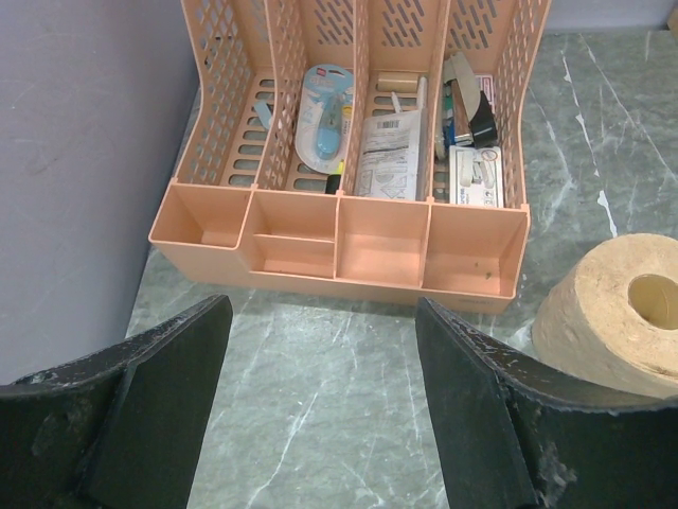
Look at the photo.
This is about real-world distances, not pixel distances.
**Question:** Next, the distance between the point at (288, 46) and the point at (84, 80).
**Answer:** 0.204 m

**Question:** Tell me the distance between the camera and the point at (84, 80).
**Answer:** 0.379 m

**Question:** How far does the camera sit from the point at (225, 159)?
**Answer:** 0.501 m

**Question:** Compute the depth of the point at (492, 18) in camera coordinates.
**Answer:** 0.463 m

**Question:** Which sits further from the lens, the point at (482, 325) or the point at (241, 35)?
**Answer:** the point at (241, 35)

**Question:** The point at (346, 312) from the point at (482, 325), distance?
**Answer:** 0.131 m

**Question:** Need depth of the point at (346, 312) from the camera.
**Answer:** 0.413 m

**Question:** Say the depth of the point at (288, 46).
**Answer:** 0.445 m

